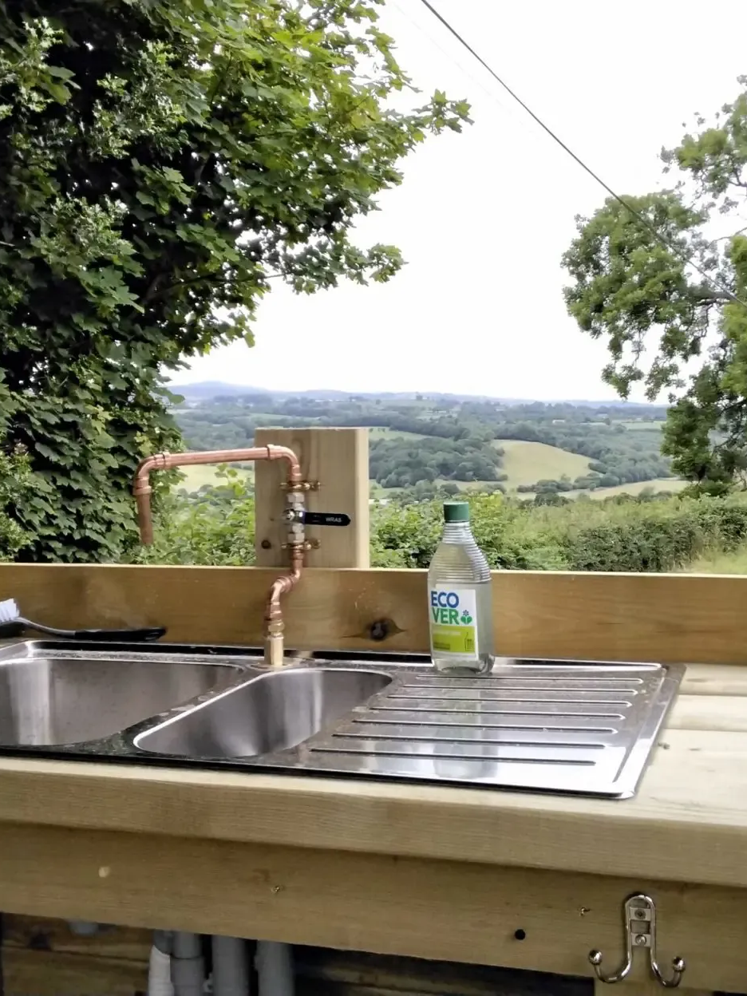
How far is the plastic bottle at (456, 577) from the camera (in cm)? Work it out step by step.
Opposite edges: (455, 501), (461, 673)
True size: about 21.8 cm
Apparent size = sqrt((461 - 455)^2 + (673 - 501)^2) = 172 px
Focal length: about 1090 px
Distance = focal length * true size / apparent size = 1090 * 21.8 / 172 = 138.2 cm
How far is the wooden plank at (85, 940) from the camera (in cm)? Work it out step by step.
Opposite edges: (2, 931), (150, 944)
True size: about 20.2 cm
Apparent size = sqrt((150 - 2)^2 + (944 - 931)^2) = 149 px
Distance = focal length * true size / apparent size = 1090 * 20.2 / 149 = 147.8 cm
